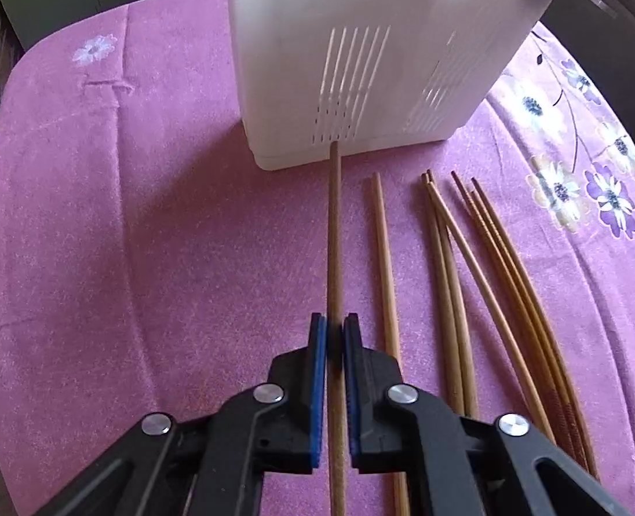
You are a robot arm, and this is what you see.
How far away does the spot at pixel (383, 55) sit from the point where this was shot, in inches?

4.9 inches

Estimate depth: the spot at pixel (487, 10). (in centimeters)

10.5 centimeters

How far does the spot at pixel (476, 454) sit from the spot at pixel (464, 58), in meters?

0.155 meters

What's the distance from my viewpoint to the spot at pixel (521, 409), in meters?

0.163 meters

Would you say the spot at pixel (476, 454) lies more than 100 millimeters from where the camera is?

nope

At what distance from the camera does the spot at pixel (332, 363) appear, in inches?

4.5 inches

